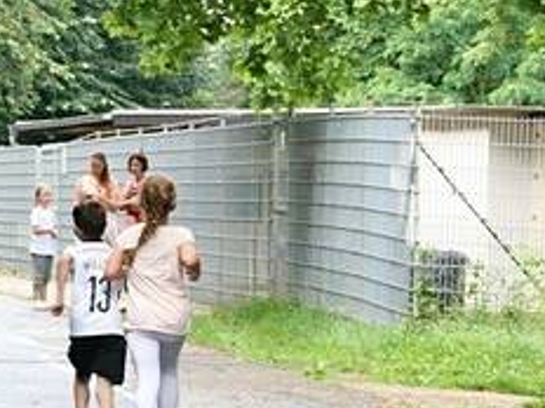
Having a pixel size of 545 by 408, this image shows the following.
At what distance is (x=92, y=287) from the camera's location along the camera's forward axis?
40.3 feet

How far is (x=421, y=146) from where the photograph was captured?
22.0 m

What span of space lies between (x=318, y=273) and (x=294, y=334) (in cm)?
235

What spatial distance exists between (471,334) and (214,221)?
8.56 metres

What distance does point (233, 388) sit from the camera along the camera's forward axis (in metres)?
18.0

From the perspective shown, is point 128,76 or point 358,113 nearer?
point 358,113

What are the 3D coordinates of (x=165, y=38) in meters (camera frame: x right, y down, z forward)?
(-1.06, -1.65, 21.59)

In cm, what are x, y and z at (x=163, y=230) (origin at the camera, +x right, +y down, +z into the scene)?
(-62, 15, 1231)

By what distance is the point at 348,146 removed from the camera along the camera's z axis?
78.5ft

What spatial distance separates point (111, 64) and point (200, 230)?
143ft

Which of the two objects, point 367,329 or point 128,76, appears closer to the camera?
point 367,329

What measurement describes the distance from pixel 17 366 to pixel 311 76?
6.02m

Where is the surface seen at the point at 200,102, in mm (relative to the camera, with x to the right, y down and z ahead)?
(-2611, -3727, 79223)

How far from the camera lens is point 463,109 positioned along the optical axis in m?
25.1

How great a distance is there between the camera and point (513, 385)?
718 inches

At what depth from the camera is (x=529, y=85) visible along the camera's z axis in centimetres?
5608

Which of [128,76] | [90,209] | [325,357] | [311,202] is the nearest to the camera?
[90,209]

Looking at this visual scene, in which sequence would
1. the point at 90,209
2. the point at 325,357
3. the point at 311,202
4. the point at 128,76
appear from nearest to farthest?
the point at 90,209, the point at 325,357, the point at 311,202, the point at 128,76

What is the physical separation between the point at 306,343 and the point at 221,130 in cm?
705

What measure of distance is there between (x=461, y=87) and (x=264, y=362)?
39.2 meters

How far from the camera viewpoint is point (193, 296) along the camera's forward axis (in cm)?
3024

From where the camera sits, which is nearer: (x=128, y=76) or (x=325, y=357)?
(x=325, y=357)

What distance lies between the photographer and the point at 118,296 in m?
12.4
